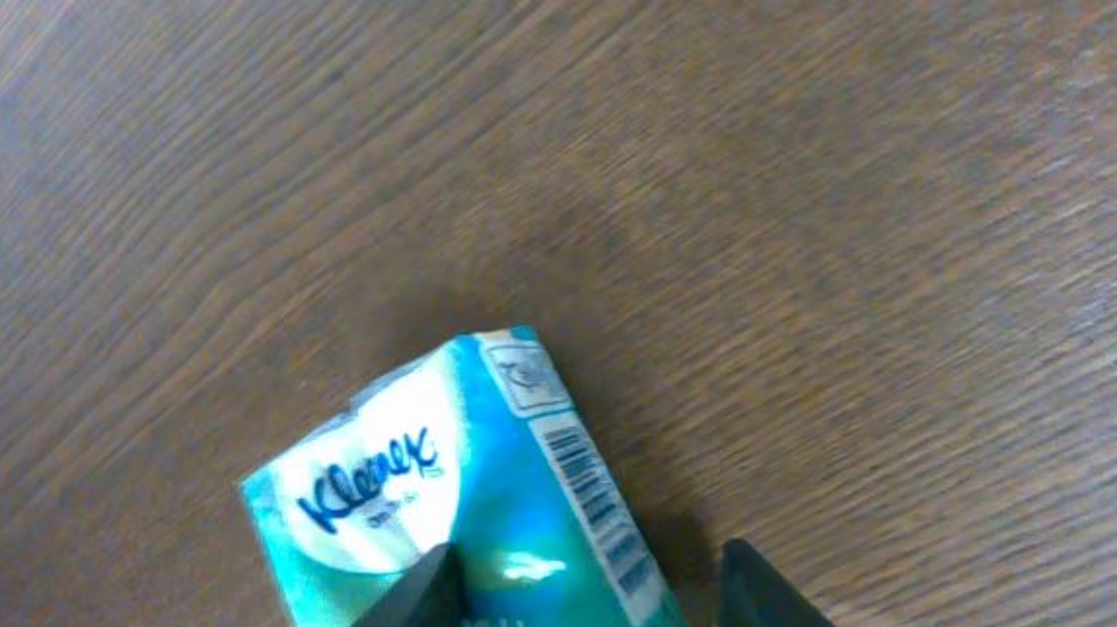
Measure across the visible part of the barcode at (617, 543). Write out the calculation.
Physical span ≈ 3.2 cm
Endpoints: (552, 415), (653, 613)
Span in the image = √((653 - 552)² + (613 - 415)²) = 222 px
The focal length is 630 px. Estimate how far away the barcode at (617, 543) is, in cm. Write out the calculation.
Depth = focal length · physical span / span in the image = 630 · 3.2 / 222 = 9.1 cm
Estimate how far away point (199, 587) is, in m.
0.14
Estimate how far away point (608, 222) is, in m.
0.11
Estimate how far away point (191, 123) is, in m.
0.14
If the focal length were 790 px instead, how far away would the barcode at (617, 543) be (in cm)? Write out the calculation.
Depth = focal length · physical span / span in the image = 790 · 3.2 / 222 = 11.4 cm
